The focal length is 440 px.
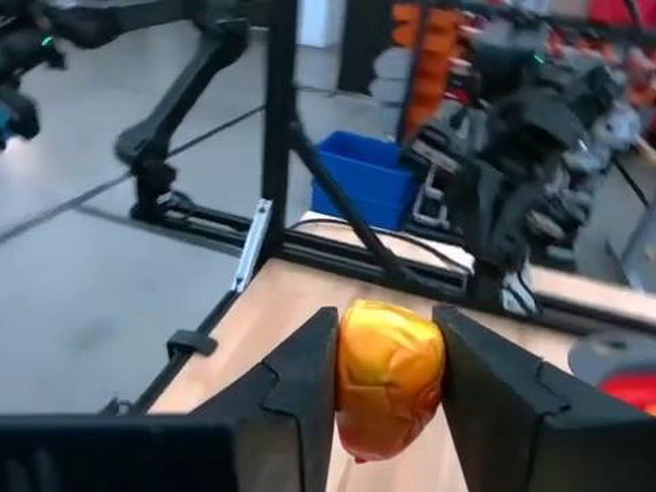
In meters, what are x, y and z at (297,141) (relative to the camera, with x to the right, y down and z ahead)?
(-0.045, -0.155, 0.658)

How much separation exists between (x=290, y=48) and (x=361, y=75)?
4340 mm

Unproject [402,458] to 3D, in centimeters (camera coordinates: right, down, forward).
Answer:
(8.1, 23.1, 47.5)

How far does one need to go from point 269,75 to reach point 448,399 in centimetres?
59.6

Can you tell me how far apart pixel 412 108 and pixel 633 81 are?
3.854 feet

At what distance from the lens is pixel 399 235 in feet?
2.905

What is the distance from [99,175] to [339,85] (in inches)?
111.58

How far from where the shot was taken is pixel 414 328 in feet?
0.305

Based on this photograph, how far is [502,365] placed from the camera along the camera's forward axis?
7.0 centimetres

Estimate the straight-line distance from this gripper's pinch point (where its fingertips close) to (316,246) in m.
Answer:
0.682

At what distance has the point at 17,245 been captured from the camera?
2.182 metres

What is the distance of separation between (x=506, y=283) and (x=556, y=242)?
26.6cm

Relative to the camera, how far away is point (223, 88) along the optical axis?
4.987m

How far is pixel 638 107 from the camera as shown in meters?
1.979

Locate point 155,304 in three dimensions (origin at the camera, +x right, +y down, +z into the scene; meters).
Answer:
(-0.750, 0.253, 1.934)

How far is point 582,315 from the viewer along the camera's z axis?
0.700 metres

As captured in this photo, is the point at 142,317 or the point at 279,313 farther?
the point at 142,317

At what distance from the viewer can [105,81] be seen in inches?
183.80

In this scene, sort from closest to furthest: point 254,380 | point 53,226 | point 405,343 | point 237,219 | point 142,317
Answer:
point 254,380, point 405,343, point 237,219, point 142,317, point 53,226

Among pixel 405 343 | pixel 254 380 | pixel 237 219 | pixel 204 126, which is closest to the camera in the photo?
pixel 254 380

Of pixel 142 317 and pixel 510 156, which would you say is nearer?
pixel 510 156

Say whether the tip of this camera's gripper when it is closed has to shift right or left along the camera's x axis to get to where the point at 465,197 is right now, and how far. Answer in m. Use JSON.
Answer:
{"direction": "right", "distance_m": 0.113}

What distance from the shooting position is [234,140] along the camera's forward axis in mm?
3698

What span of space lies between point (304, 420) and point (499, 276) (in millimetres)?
673

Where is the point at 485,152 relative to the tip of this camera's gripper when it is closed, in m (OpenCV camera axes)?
(0.139, -0.110, 0.313)

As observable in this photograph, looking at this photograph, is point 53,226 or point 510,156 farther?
point 53,226

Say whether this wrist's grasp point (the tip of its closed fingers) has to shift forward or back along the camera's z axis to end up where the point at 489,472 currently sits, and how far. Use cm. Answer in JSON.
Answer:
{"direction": "back", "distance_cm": 3.8}
